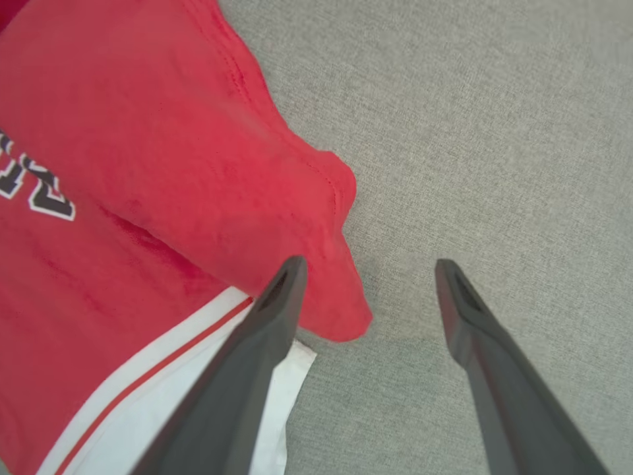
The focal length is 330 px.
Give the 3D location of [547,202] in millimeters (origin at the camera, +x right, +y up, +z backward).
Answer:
(142, 22, -184)

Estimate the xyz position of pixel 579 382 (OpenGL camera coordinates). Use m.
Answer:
(0.171, -0.095, -0.189)

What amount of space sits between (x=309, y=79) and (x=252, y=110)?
0.035 m

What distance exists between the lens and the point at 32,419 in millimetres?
172

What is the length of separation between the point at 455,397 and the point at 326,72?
19.9 centimetres

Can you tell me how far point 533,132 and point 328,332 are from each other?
17.0 cm

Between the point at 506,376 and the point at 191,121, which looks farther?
the point at 191,121

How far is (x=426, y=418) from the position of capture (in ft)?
0.604

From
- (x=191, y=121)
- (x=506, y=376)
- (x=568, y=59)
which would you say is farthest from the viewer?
(x=568, y=59)

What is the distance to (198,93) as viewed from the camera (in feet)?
0.537

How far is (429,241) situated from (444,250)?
0.010 meters

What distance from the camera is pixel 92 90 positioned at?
0.531 ft

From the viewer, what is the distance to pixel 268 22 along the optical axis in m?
0.171

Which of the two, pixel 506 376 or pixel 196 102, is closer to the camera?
pixel 506 376

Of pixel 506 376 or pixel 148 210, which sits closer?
pixel 506 376

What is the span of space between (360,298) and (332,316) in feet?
0.057

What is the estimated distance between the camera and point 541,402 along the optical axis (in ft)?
0.183

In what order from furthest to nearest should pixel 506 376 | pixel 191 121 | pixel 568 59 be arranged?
pixel 568 59
pixel 191 121
pixel 506 376

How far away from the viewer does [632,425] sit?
194mm

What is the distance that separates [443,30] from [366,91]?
0.061 meters

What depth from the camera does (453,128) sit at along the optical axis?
0.178 metres

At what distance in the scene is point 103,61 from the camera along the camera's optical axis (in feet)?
0.528

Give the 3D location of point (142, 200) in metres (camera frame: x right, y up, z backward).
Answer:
(-0.083, 0.018, -0.165)
